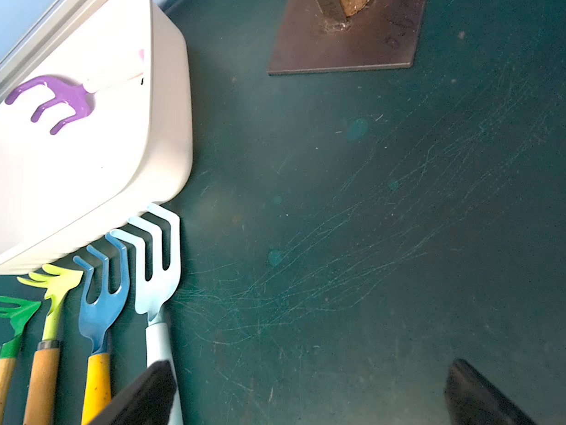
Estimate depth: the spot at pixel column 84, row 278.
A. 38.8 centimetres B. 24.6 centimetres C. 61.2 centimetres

A

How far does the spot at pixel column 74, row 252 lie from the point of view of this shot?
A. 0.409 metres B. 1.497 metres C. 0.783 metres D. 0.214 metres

A

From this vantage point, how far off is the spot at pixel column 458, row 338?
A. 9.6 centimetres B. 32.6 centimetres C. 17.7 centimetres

C

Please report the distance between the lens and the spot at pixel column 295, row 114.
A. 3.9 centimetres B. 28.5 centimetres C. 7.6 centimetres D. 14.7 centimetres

B

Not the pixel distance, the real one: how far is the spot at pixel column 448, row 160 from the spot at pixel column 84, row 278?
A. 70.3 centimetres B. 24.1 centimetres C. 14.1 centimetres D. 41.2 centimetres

D

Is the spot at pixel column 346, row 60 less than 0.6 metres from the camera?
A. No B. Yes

B

